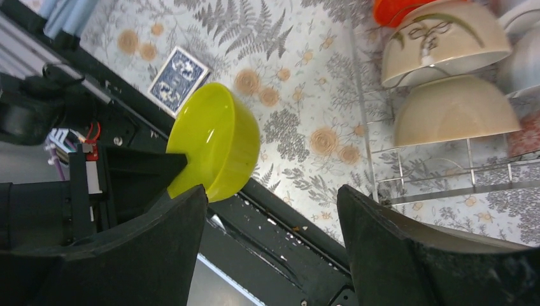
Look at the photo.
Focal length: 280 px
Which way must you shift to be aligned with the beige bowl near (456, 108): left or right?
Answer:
Hmm, right.
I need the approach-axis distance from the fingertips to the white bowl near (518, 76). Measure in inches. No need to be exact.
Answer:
The white bowl near (518, 76): 6 in.
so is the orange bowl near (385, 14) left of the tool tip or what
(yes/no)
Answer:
no
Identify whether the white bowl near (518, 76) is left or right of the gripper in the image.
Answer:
Easy: right.
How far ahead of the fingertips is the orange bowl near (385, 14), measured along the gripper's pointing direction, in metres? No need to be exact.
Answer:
0.24 m.
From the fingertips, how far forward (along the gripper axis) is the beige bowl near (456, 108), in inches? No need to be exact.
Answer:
4 in in the pointing direction.
